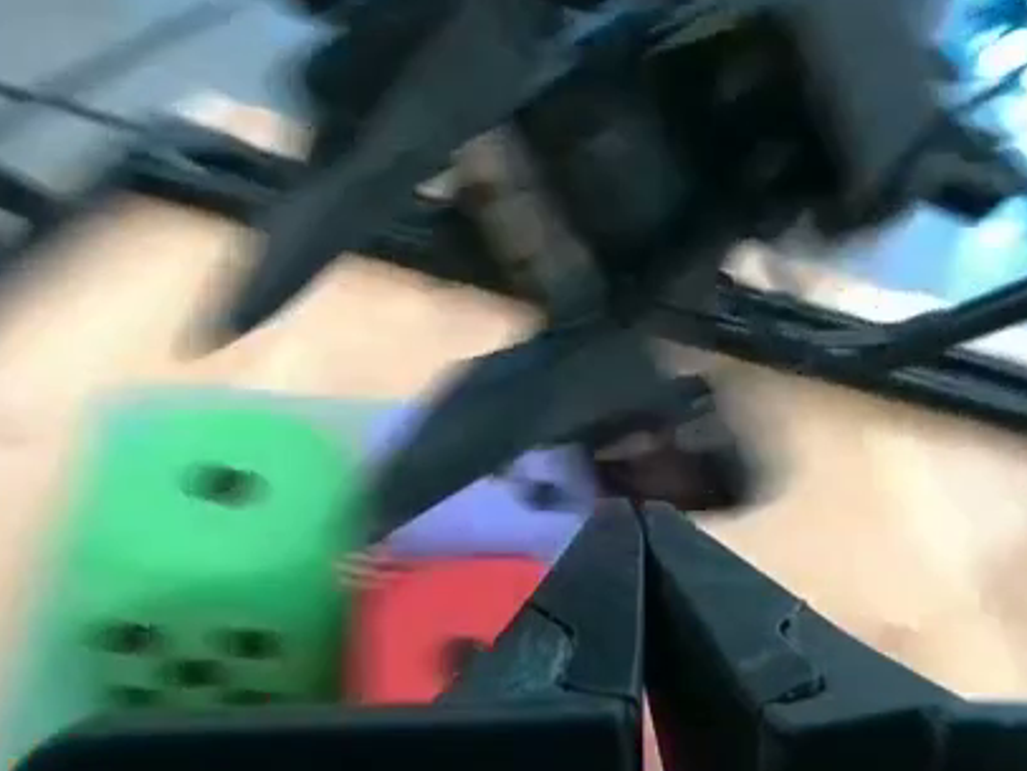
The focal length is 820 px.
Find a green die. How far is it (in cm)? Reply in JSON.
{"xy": [213, 522], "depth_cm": 23.8}
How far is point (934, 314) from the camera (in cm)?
54.7
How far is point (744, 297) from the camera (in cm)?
57.3
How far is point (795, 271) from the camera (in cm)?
64.0
